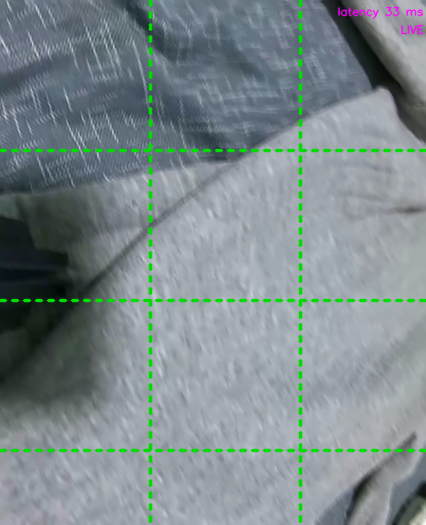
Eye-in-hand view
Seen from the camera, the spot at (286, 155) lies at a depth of 14.8 centimeters.
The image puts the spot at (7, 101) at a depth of 8.5 centimeters.
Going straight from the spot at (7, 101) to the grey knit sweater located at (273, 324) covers 14.2 centimeters.
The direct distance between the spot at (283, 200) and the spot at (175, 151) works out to 5.7 centimeters.
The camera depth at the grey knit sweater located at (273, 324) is 15.4 centimeters.
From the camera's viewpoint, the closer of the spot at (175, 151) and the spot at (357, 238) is the spot at (175, 151).
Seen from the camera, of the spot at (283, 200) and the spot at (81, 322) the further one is the spot at (283, 200).
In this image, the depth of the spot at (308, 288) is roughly 16.6 centimeters.
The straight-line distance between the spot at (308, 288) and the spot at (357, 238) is 5.2 centimeters.
